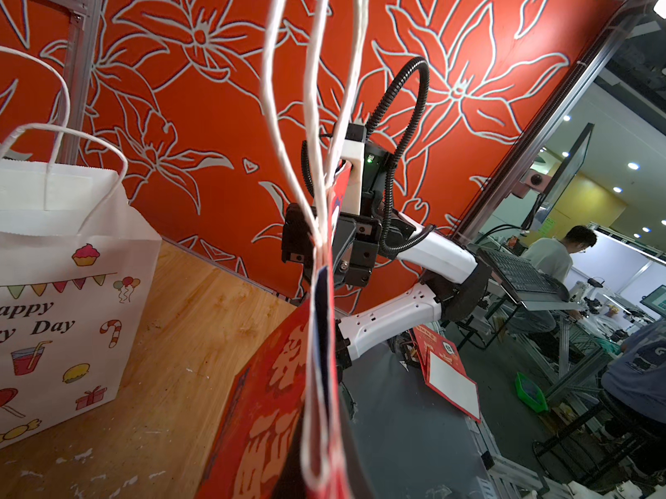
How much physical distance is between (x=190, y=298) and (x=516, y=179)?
79.8 cm

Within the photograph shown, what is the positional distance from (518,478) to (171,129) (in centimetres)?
114.1

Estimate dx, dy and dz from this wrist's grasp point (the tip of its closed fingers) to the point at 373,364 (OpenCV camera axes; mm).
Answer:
(108, 235, 650)

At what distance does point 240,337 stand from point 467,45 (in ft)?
2.502

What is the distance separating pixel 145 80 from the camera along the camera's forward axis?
65.4 centimetres

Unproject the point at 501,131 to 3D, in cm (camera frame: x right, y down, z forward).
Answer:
(39.4, -26.0, 66.5)

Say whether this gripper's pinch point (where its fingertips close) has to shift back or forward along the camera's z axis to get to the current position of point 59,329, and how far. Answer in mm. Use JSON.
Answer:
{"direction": "forward", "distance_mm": 184}

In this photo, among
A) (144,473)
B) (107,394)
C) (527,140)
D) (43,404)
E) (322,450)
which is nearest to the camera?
(322,450)

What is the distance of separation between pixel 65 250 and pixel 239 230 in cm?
55.1

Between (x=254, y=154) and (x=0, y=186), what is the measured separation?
1.597 feet

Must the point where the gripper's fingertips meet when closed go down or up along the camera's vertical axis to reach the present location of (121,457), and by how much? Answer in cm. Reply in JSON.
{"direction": "down", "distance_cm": 19.9}

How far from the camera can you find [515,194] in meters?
0.699

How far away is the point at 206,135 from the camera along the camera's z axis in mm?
697

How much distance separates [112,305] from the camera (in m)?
0.307

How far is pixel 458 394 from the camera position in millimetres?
787

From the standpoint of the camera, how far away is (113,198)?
316mm

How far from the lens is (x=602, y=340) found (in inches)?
97.29

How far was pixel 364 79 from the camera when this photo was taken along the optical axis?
63.3 cm

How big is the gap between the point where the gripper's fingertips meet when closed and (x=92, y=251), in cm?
28.9

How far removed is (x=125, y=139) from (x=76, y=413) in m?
0.624

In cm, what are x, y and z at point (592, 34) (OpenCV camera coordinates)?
(53.8, -41.9, 58.8)

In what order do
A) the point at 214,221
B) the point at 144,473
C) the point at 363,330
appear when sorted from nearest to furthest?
1. the point at 144,473
2. the point at 363,330
3. the point at 214,221

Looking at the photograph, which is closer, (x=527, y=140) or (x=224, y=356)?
(x=224, y=356)

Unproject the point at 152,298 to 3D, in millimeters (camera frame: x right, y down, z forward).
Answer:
(-368, 93, 560)

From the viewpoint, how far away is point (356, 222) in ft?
0.974

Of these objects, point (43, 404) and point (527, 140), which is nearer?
point (43, 404)

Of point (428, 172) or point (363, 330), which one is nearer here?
point (363, 330)
